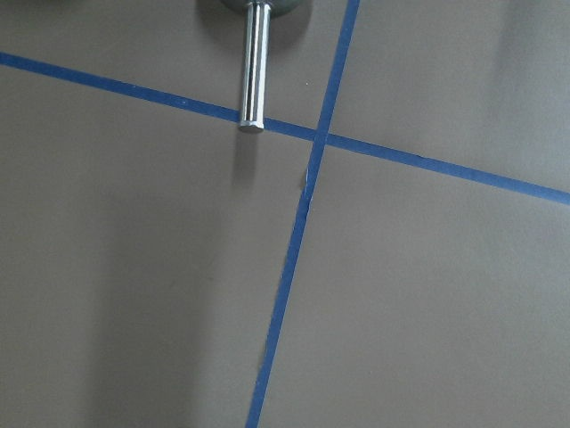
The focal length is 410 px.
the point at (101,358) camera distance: 34 cm
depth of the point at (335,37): 35 cm
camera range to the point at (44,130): 34 cm
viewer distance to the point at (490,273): 36 cm
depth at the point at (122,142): 34 cm
